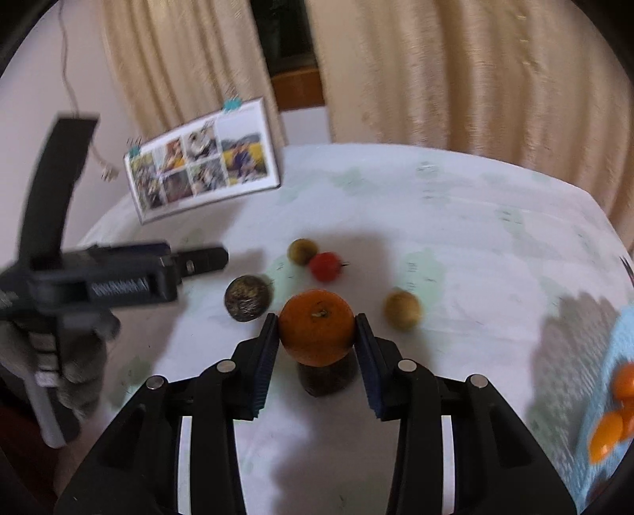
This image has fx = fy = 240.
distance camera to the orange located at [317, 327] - 102 mm.
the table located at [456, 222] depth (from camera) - 229 mm.
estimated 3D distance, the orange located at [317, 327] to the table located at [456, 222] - 210 mm.
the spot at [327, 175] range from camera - 347 mm.
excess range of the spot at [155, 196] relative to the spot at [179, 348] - 184 mm.
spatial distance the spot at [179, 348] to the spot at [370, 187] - 284 mm.
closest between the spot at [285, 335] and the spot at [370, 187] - The spot at [285, 335].
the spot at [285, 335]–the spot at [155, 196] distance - 402 mm.
